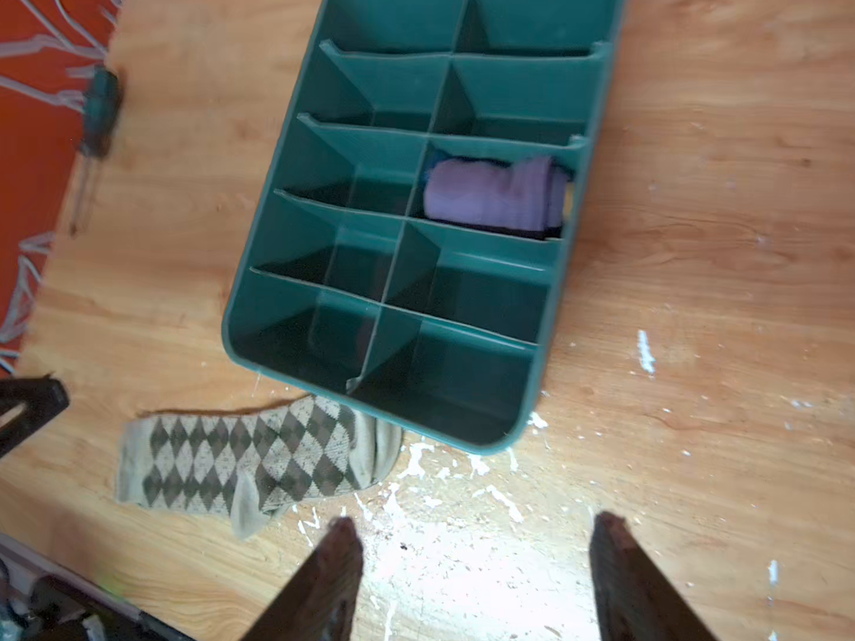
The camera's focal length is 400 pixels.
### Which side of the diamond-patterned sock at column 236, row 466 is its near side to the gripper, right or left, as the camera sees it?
Right

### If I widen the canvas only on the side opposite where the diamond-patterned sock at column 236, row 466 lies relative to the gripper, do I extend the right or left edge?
Right

